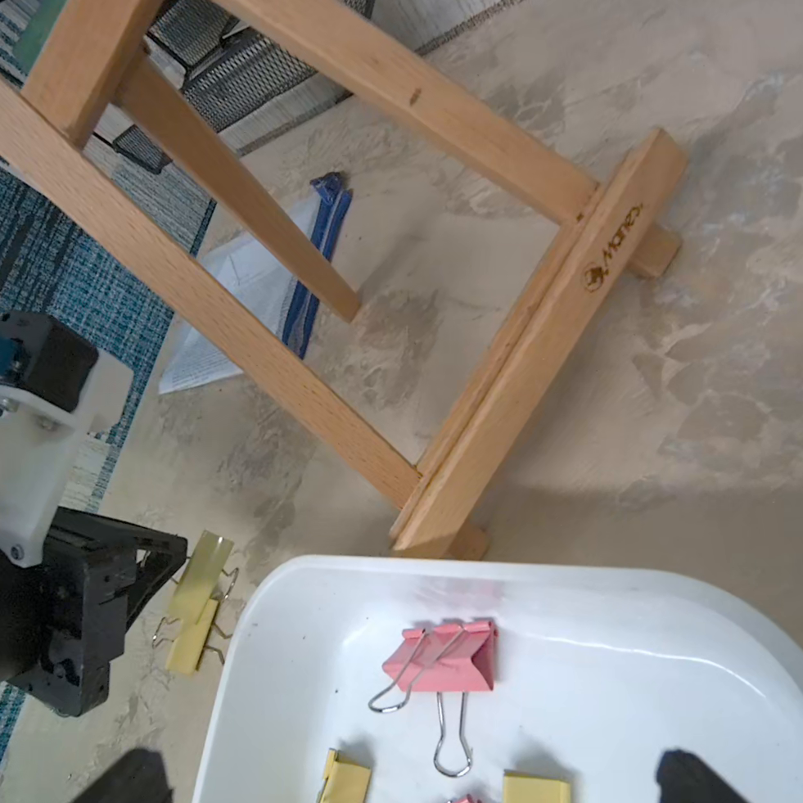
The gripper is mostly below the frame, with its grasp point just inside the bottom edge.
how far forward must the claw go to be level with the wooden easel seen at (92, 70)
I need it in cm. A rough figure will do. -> 16 cm
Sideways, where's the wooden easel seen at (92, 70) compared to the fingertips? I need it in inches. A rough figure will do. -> left: 4 in
